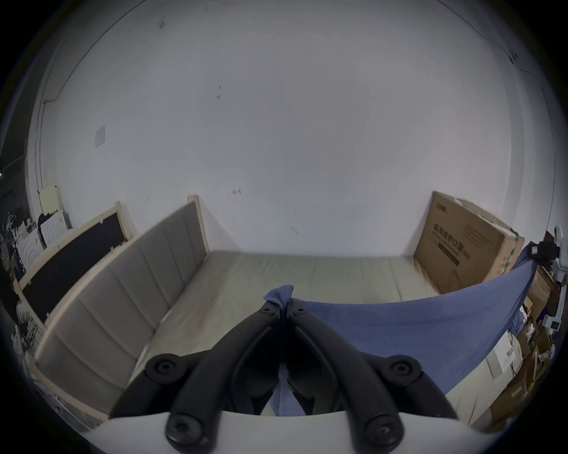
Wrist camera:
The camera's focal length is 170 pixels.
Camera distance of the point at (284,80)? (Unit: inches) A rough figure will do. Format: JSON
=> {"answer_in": 24}
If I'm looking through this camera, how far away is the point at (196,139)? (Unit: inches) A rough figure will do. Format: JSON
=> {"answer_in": 30}
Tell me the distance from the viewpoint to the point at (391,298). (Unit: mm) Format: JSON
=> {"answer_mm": 683}
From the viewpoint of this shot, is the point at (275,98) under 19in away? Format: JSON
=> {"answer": false}
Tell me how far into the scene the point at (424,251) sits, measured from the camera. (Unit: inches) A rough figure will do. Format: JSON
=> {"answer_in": 35}
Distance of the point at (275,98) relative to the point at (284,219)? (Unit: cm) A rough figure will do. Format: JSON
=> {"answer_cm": 66}
